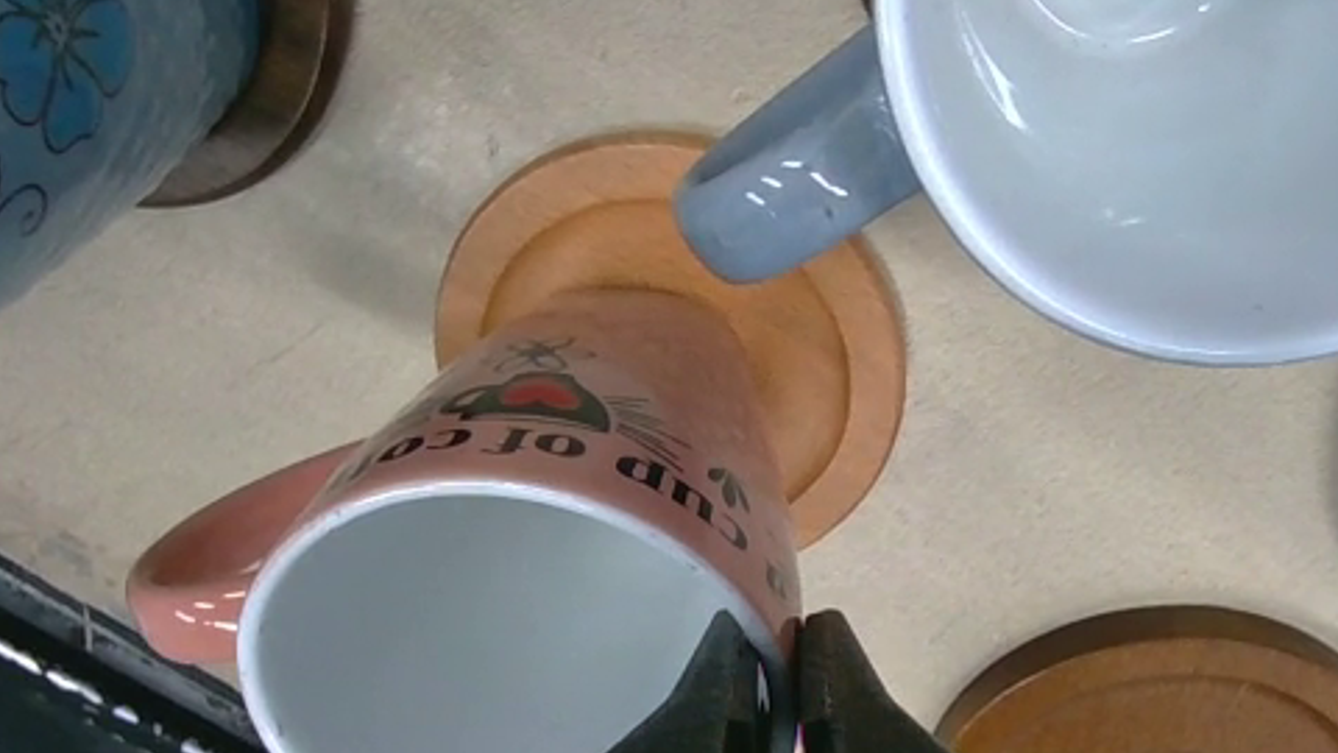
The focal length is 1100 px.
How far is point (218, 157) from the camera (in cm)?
19.3
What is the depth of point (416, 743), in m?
0.154
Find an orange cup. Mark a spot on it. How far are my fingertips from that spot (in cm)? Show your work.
Where the fingertips would meet: pixel (782, 633), depth ~ 15.0 cm
Orange cup: pixel (452, 601), depth ~ 16.5 cm
Ahead = object depth - fingertip depth = 16.5 - 15.0 = 1.5 cm
Right of the fingertips ~ -5.0 cm
Down from the fingertips ~ -0.3 cm
Total distance = sqrt(ahead**2 + right**2 + down**2) = sqrt(1.5**2 + (-5.0)**2 + (-0.3)**2) = 5.2 cm
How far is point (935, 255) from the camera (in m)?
0.198
